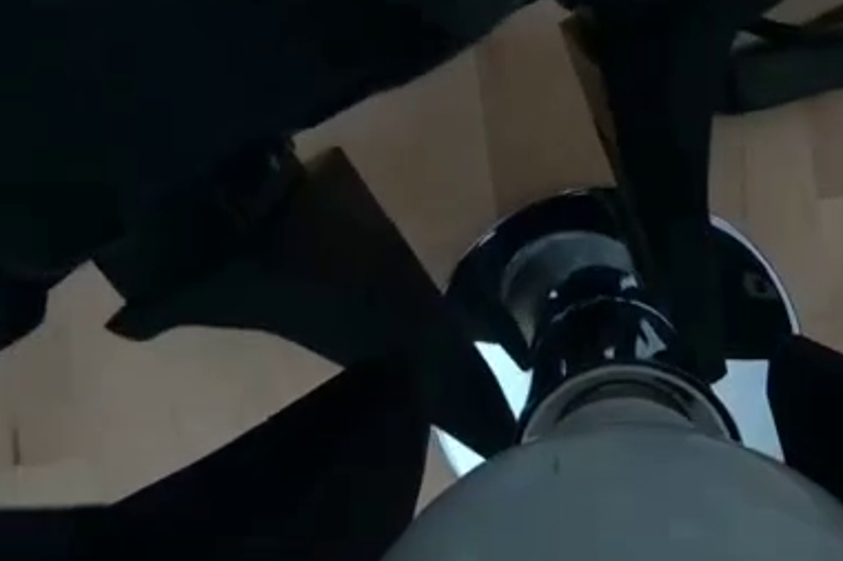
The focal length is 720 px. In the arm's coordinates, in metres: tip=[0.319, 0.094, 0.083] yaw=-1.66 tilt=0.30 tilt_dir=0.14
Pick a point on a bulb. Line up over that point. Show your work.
Bulb: pixel (640, 537)
Going straight down, the gripper lands at: (599, 351)
Error right in the image ~ 0.002 m
Error up in the image ~ -0.002 m
Image right, in the arm's axes = (cos(yaw), sin(yaw)) = (cos(-1.66), sin(-1.66)) = (-0.089, -0.996)
Image up, in the arm's axes = (-sin(yaw), cos(yaw)) = (0.996, -0.089)
Move = error right * image right + error up * image up = 0.002 * (-0.089, -0.996) + (-0.002) * (0.996, -0.089) = (-0.002, -0.002) m
New position = tip + move = (0.319, 0.094) + (-0.002, -0.002) = (0.317, 0.092) m
Length of the move = sqrt((-0.002)**2 + (-0.002)**2) = 0.003 m
Lined up already (within 0.02 m)? 0.003 < 0.02, so yes
